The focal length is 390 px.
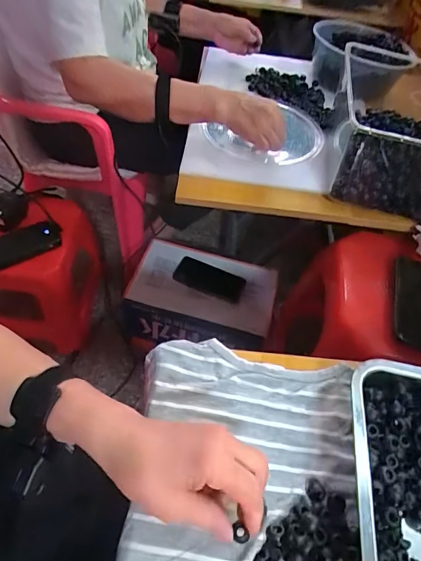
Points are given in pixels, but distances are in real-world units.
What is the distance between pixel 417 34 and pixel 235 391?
3.954ft

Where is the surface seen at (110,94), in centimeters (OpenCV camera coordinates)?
(-15.6, -28.9, 61.0)

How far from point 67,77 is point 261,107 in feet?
1.027

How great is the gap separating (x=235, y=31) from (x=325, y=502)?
0.914 meters

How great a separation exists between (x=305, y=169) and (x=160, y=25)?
462 mm

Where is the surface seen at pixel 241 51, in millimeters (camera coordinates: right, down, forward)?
(71, -521, 890)

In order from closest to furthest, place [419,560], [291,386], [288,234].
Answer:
[419,560] → [291,386] → [288,234]

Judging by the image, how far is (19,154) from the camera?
84.1cm

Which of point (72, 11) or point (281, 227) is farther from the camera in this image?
point (281, 227)

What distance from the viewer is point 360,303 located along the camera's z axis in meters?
0.652

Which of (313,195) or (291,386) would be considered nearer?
(291,386)

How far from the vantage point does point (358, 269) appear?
2.204ft

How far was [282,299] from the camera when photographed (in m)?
1.006

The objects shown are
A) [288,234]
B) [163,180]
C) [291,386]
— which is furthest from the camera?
[288,234]

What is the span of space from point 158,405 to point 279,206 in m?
0.398

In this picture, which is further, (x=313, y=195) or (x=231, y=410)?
(x=313, y=195)

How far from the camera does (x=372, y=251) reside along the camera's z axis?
0.664 m

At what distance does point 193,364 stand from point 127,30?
64.3 centimetres

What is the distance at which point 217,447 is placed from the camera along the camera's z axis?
303 millimetres

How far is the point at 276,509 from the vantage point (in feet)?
1.109

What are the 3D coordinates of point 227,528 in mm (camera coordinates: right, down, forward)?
(13, 191, 302)

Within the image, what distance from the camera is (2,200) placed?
2.748 ft

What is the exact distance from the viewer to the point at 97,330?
1007 mm
